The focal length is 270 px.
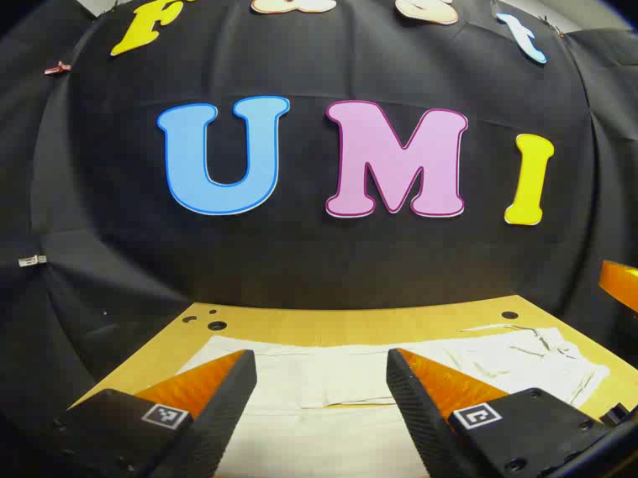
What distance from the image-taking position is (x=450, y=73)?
48.9cm

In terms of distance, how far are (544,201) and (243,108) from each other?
86.0 centimetres

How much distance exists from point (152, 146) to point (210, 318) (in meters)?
0.555

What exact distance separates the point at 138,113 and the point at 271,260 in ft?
1.935

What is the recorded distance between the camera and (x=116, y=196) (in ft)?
1.956

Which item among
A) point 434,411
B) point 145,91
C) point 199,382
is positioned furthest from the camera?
point 145,91

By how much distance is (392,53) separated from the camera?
0.485 meters

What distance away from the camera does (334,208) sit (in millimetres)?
605

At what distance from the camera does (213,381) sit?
10.8 centimetres

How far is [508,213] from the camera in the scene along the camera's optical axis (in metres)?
0.595

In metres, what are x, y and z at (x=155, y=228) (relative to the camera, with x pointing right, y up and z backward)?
(-0.445, 0.029, -0.634)

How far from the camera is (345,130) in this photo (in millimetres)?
546

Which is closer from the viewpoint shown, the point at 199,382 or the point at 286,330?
the point at 199,382

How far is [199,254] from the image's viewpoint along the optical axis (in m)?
0.674

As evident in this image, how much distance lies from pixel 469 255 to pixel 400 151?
0.364 metres

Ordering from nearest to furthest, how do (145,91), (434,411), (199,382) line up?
(434,411) < (199,382) < (145,91)

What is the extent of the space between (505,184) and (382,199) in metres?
0.350

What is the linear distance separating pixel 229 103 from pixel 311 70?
21.2 cm

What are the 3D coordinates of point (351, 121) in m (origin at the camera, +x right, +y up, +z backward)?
(0.072, 0.295, -0.539)

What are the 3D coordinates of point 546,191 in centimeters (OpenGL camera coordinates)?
(66.4, 15.5, -56.5)

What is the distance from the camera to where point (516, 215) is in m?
0.596

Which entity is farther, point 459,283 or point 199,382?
point 459,283

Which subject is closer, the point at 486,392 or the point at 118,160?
the point at 486,392
